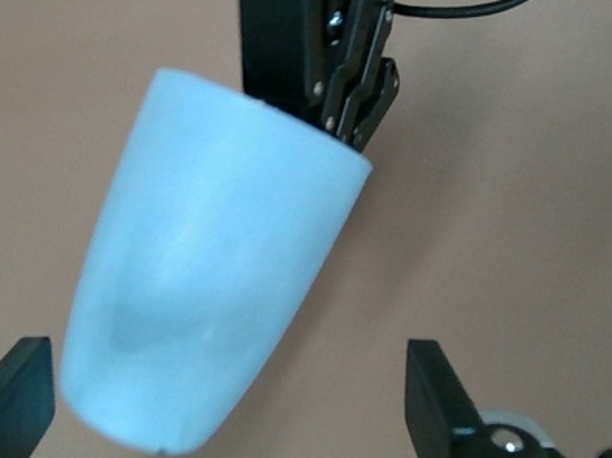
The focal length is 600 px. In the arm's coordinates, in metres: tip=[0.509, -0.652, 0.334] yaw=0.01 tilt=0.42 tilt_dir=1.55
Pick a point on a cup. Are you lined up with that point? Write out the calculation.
Cup: at (206, 266)
Going straight down, the gripper lands at: (237, 371)
Gap right in the picture ≈ -0.009 m
Gap up in the picture ≈ 0.034 m
Picture right, in the arm's axes = (cos(yaw), sin(yaw)) = (cos(0.01), sin(0.01)) = (1.000, 0.010)
Picture up, in the arm's axes = (-sin(yaw), cos(yaw)) = (-0.010, 1.000)
Move = gap right · picture right + gap up · picture up = -0.009 · (1.000, 0.010) + 0.034 · (-0.010, 1.000) = (-0.009, 0.034) m
Target = tip + move = (0.509, -0.652) + (-0.009, 0.034) = (0.500, -0.618) m
Length of the move = √((-0.009)² + 0.034²) = 0.035 m
Lined up (within 0.02 m)? 0.035 ≥ 0.02, so no
